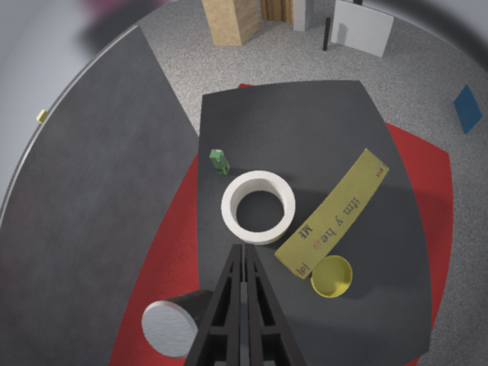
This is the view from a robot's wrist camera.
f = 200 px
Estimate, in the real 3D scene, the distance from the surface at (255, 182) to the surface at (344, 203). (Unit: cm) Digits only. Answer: 13.4
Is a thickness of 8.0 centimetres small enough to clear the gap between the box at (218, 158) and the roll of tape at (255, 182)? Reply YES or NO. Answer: NO.
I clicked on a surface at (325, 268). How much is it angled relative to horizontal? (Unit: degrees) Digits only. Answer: 0
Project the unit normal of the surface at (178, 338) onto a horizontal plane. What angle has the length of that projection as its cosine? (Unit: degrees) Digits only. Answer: 90
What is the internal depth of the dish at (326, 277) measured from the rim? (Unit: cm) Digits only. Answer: 1.9
